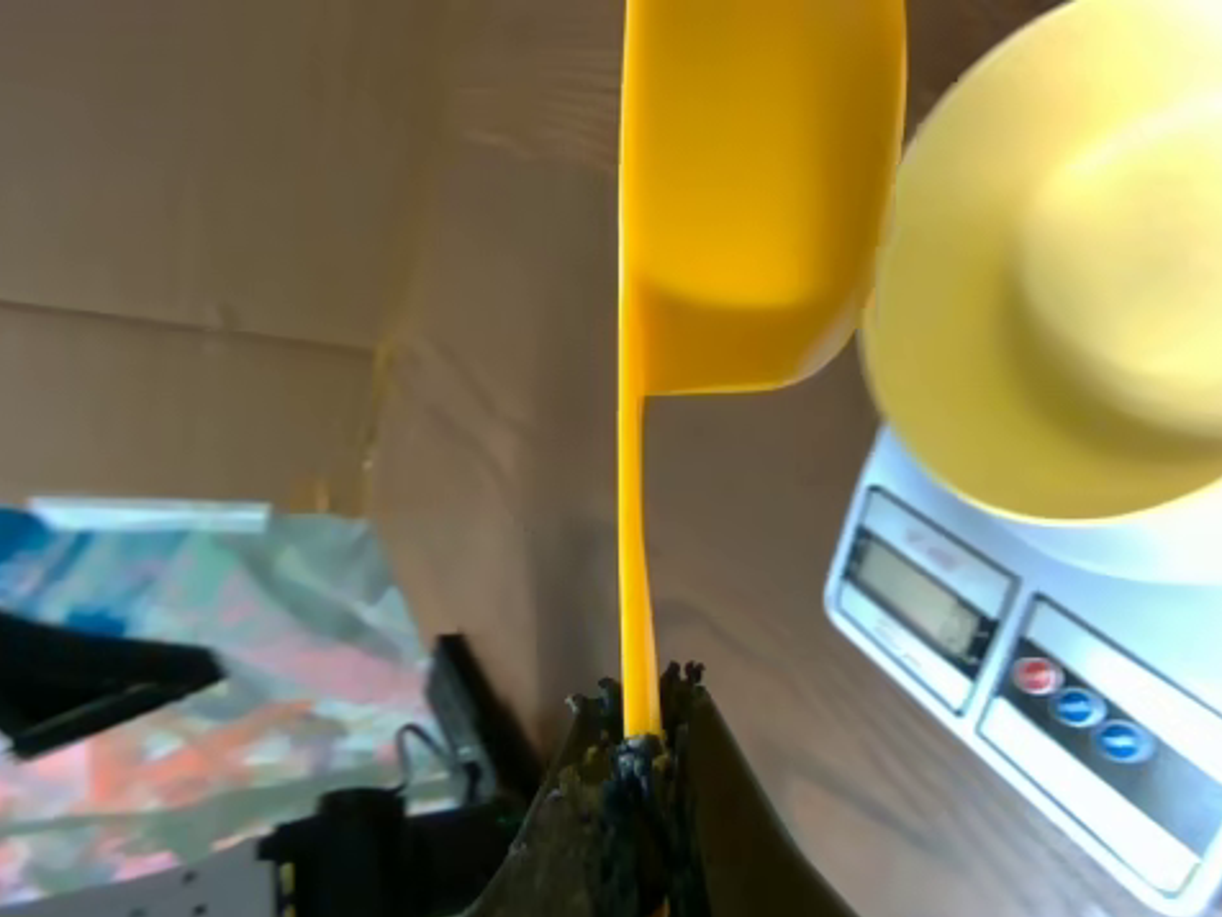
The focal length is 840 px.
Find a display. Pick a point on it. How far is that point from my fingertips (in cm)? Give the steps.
Where the fingertips would meet: at (619, 764), depth ≈ 9.5 cm
Display: at (899, 586), depth ≈ 29.8 cm
Ahead = object depth − fingertip depth = 29.8 − 9.5 = 20.3 cm
Right of the fingertips ≈ 10.0 cm
Down from the fingertips ≈ 1.1 cm
Distance = √(ahead² + right² + down²) = √(20.3² + 10.0² + 1.1²) = 22.7 cm
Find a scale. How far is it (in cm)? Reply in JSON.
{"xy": [1151, 697], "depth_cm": 22.2}
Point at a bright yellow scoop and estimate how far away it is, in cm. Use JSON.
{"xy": [745, 286], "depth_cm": 10.9}
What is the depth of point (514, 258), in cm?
65.9
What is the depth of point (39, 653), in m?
0.24
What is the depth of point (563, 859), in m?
0.06
